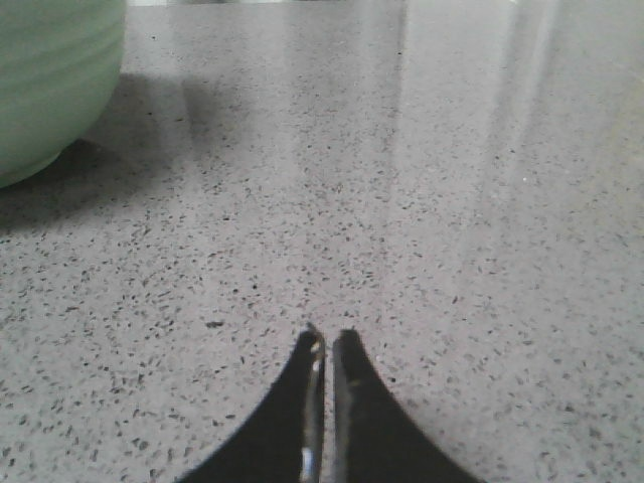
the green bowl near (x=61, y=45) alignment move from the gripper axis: left by 105 millimeters, up by 70 millimeters
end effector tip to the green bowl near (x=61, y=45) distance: 172 millimeters
